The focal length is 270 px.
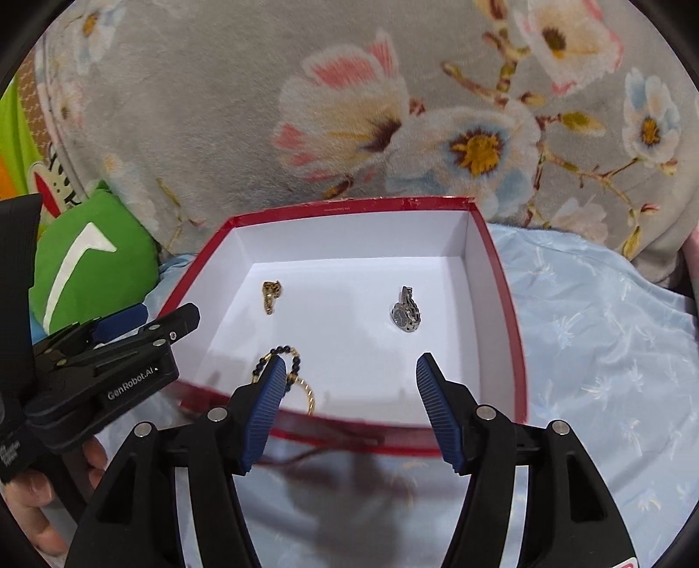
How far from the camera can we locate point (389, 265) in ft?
1.136

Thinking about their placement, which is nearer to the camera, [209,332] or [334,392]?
[334,392]

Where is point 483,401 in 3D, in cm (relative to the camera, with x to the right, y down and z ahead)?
(11.6, 9.4, 20.4)

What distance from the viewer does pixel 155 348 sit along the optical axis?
0.102m

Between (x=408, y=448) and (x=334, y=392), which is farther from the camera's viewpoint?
(x=334, y=392)

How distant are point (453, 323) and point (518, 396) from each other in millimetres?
141

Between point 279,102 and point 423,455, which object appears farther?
point 279,102

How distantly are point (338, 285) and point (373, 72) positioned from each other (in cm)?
26.0

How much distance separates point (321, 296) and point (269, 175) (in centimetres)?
18.9

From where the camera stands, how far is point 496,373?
0.186 m

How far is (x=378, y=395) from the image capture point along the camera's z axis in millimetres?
237

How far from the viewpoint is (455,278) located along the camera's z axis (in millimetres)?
311

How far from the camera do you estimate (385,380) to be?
24.5cm

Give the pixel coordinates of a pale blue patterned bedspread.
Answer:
(603, 341)

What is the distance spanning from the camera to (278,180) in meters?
0.353

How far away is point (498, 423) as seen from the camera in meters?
0.067

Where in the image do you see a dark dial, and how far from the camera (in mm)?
[405,316], 270 mm

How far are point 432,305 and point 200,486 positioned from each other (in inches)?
11.05

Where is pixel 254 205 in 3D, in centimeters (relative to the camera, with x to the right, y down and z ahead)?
(-15.3, -14.0, 39.4)
